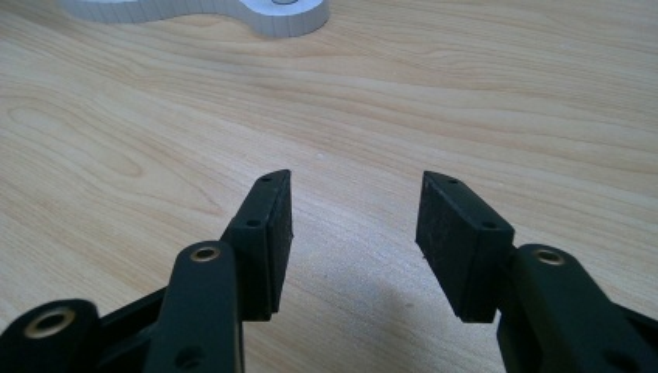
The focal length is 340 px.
the spot at (595, 348) observed depth (cm):
5
viewer distance to the spot at (452, 260) (cm):
8
proximity winner the spot at (50, 98) vs the spot at (106, 48):
spot at (50, 98)
depth at the spot at (632, 70) (cm):
20
sensor-to-spot at (48, 190) distance (cm):
16
